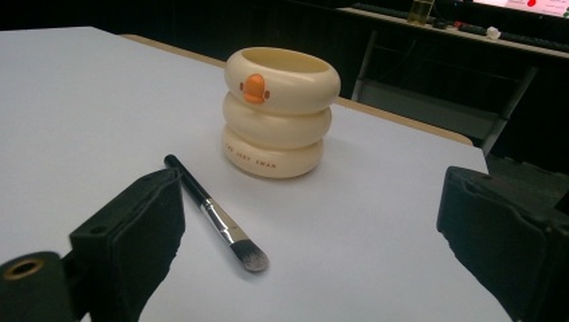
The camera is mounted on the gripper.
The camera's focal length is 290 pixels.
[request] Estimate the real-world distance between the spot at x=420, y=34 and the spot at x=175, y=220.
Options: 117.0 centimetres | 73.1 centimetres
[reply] 117.0 centimetres
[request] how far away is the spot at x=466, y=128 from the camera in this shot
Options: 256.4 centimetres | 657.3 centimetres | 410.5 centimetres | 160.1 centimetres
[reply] 160.1 centimetres
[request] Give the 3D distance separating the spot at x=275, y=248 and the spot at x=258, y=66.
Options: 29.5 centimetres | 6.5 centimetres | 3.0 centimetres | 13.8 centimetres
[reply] 13.8 centimetres
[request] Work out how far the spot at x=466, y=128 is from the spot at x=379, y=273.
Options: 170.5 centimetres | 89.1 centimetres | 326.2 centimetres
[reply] 170.5 centimetres
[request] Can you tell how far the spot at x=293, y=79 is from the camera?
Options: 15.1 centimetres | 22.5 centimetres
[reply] 22.5 centimetres
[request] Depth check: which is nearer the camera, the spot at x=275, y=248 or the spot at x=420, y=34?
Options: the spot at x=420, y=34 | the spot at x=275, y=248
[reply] the spot at x=275, y=248
